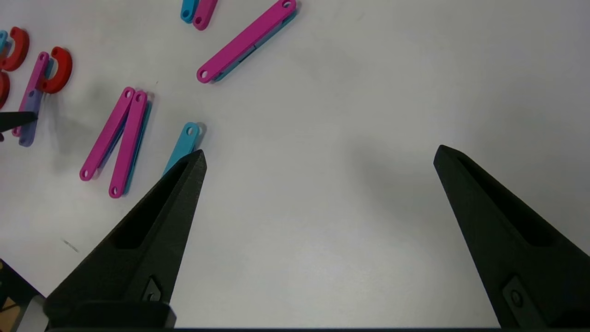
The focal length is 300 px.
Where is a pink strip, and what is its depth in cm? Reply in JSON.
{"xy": [115, 120], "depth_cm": 36.1}
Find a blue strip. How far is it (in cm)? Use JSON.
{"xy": [187, 139], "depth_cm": 31.8}
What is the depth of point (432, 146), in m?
0.247
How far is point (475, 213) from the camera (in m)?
0.098
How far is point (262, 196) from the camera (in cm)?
29.2
